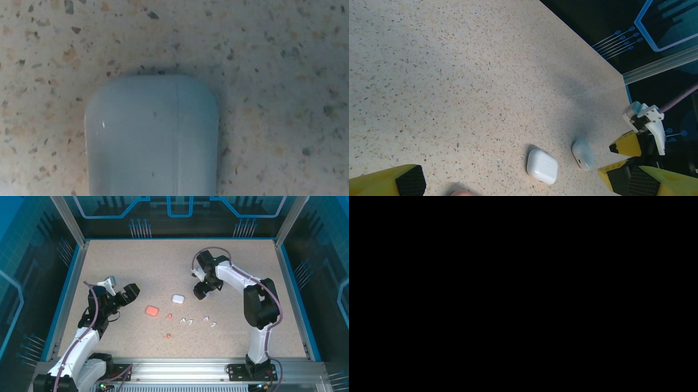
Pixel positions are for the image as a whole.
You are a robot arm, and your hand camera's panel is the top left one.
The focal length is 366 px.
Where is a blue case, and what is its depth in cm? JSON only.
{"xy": [152, 157], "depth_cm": 11.7}
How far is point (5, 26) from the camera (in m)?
0.123
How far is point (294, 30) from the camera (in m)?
0.126
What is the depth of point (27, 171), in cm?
13.8
